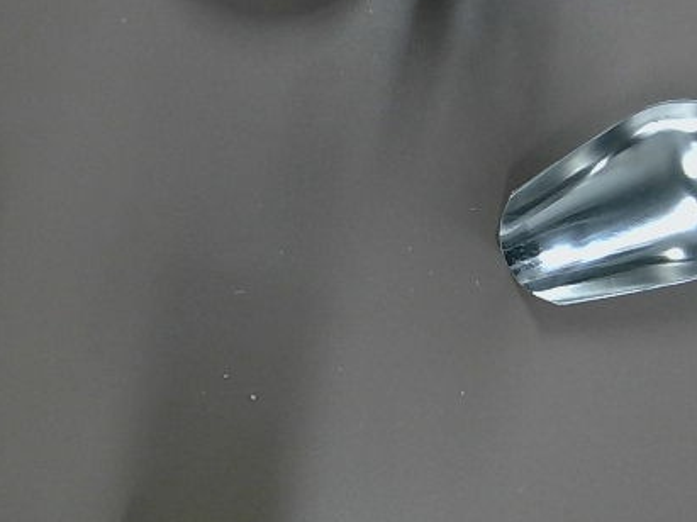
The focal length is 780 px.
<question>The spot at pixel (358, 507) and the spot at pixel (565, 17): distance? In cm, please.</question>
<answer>Looks like 31.1 centimetres.</answer>
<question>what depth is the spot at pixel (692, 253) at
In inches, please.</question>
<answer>Roughly 16.6 inches from the viewpoint.</answer>
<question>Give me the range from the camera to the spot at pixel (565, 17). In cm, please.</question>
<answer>46.6 centimetres.</answer>
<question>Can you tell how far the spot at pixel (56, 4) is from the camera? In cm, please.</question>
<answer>I'd estimate 47.2 centimetres.</answer>
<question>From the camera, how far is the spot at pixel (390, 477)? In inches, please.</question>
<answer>The camera is 17.3 inches from the spot at pixel (390, 477).</answer>
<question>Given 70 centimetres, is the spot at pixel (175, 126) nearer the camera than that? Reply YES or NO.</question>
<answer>YES.</answer>
